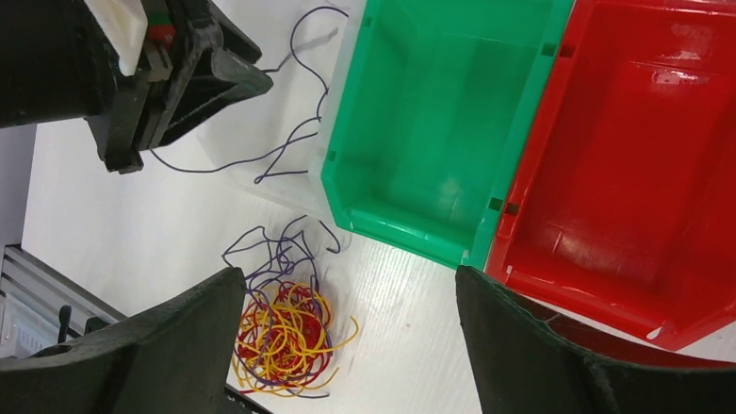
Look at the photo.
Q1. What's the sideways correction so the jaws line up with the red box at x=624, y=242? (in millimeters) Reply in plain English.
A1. 189 mm to the right to line up with the red box.

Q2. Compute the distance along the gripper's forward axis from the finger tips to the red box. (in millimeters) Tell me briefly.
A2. Around 86 mm forward.

